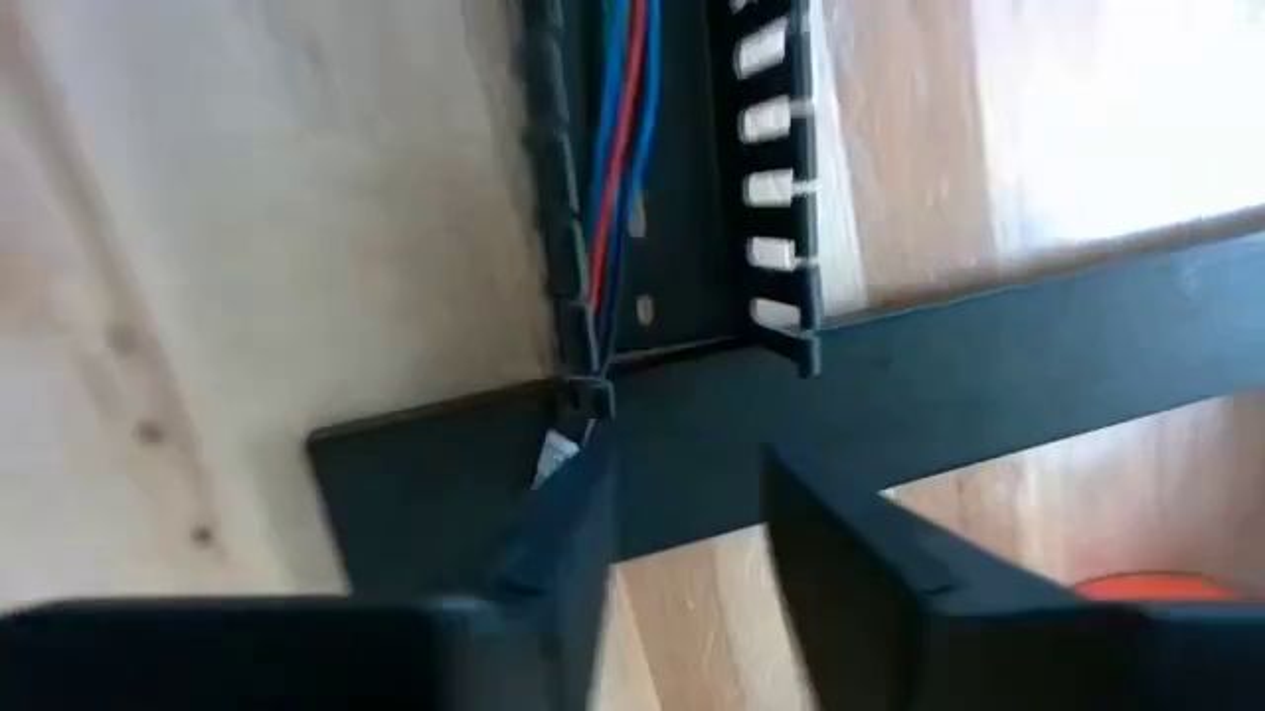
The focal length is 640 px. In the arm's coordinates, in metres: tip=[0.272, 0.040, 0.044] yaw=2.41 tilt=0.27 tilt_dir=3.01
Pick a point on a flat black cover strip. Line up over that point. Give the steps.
Flat black cover strip: at (929, 346)
Spot straight below the gripper: (639, 401)
Gap right in the picture ≈ 0.078 m
Gap up in the picture ≈ 0.009 m
Picture right, in the arm's axes = (cos(yaw), sin(yaw)) = (cos(2.41), sin(2.41)) = (-0.744, 0.668)
Picture up, in the arm's axes = (-sin(yaw), cos(yaw)) = (-0.668, -0.744)
Move = gap right × picture right + gap up × picture up = 0.078 × (-0.744, 0.668) + 0.009 × (-0.668, -0.744) = (-0.064, 0.045) m
Target = tip + move = (0.272, 0.040) + (-0.064, 0.045) = (0.208, 0.085) m
Distance to move = √((-0.064)² + 0.045²) = 0.078 m
Lined up to begin with (within 0.02 m)? 0.078 ≥ 0.02, so no
